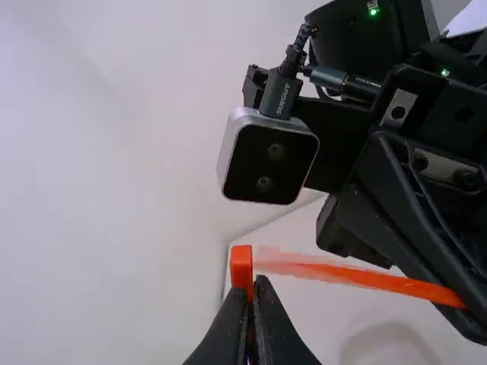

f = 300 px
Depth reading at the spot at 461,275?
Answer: roughly 82 millimeters
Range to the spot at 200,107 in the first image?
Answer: roughly 854 millimeters
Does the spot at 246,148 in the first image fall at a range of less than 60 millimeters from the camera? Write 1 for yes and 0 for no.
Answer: 0
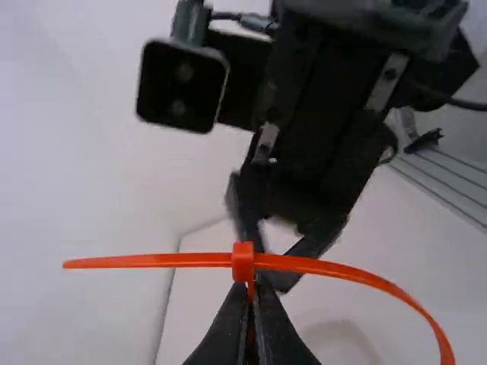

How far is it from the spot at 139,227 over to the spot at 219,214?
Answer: roughly 274 millimeters
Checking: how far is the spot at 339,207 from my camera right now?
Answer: roughly 155 millimeters
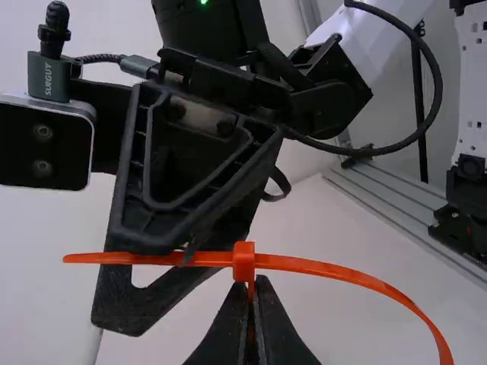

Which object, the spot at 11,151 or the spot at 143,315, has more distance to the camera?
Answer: the spot at 11,151
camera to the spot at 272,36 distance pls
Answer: roughly 790 millimeters
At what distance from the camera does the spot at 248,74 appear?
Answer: roughly 149 millimeters
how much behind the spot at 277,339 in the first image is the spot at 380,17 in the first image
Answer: roughly 122 millimeters
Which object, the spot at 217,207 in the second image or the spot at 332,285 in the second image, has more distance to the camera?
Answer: the spot at 217,207 in the second image
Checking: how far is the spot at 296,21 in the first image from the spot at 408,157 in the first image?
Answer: roughly 774 millimeters
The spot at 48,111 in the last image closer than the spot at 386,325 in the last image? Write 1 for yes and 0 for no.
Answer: 1
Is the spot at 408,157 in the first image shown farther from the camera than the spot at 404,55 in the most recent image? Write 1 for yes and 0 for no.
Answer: 0
